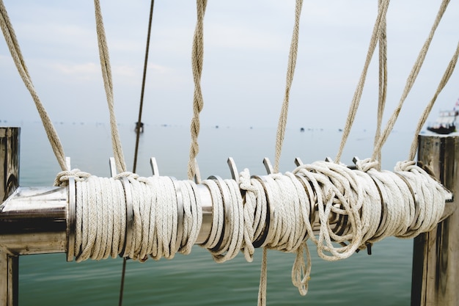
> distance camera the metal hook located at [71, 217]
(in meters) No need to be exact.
1.12m
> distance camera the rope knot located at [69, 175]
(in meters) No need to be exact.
1.19m
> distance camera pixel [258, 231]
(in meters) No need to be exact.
1.24m
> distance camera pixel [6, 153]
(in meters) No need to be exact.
1.16m
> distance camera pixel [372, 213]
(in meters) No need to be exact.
1.28m
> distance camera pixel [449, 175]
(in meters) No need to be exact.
1.40m
